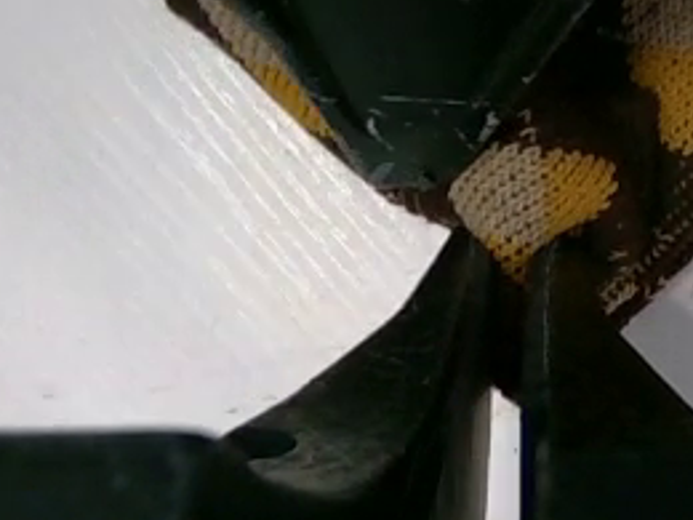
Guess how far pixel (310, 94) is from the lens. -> Looking through the camera, pixel (310, 94) is about 0.121 meters away.
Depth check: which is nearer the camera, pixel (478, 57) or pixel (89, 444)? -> Looking at pixel (478, 57) and pixel (89, 444), the camera sits closer to pixel (89, 444).
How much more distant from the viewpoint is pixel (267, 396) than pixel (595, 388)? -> The range offset of pixel (267, 396) beyond pixel (595, 388) is 0.099 meters.
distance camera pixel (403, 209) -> The distance between the lens and pixel (403, 209) is 0.166 meters.
